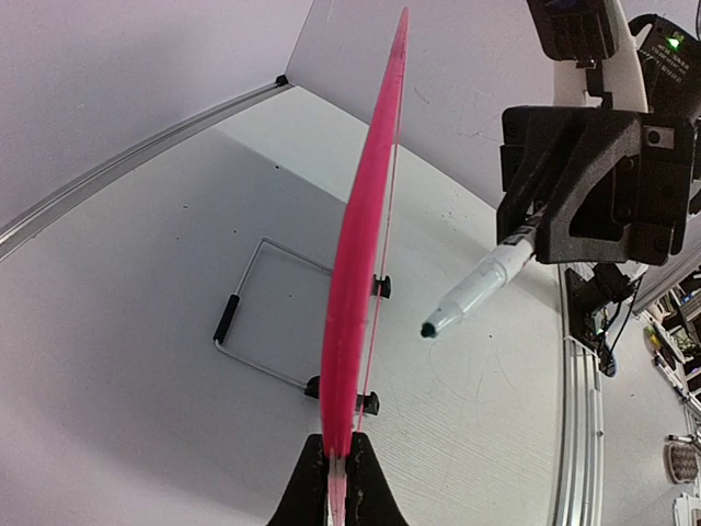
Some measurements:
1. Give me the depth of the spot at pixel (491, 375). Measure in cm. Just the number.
45.2
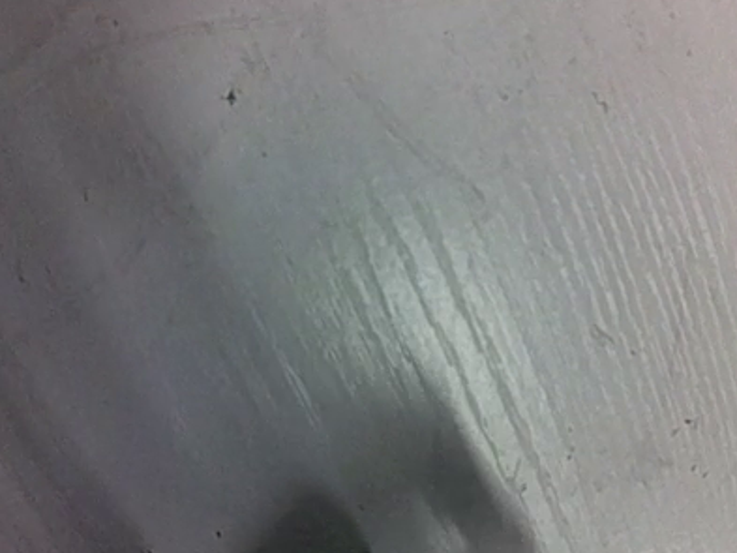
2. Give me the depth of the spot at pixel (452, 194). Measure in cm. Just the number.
8.9
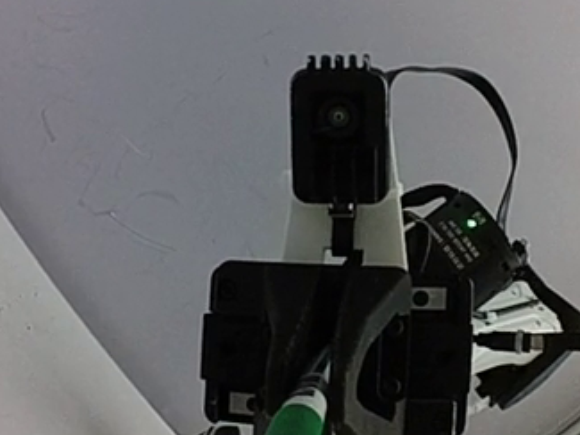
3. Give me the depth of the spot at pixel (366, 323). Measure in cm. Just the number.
17.2
